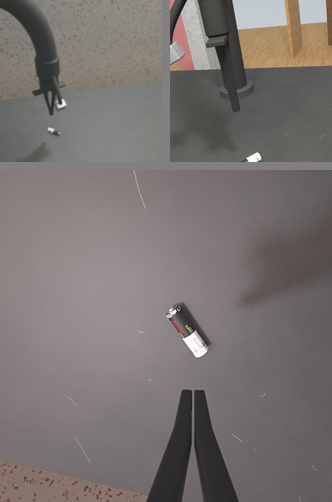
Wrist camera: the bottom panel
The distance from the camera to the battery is nineteen centimetres.
